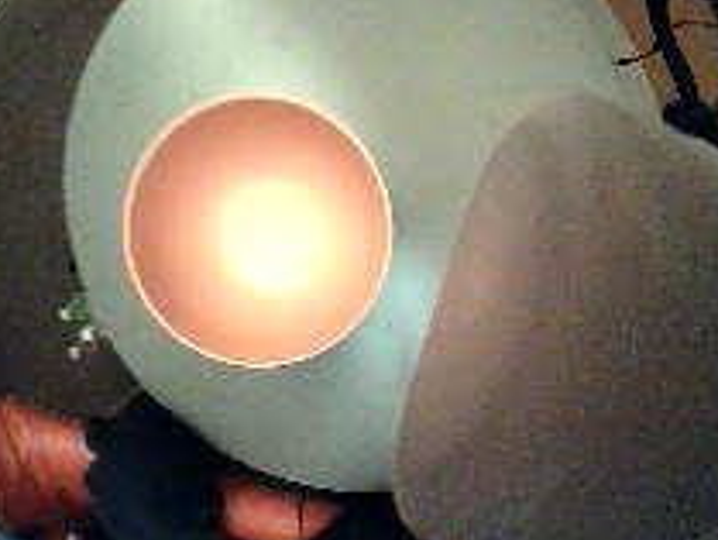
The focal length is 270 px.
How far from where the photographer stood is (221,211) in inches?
7.47

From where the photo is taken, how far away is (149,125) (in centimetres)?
16.2

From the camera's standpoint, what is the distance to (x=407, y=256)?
0.980 ft

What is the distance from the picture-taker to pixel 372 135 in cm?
24.9

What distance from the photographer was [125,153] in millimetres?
161

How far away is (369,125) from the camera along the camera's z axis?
24.5cm

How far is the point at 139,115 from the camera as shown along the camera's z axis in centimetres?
15.6
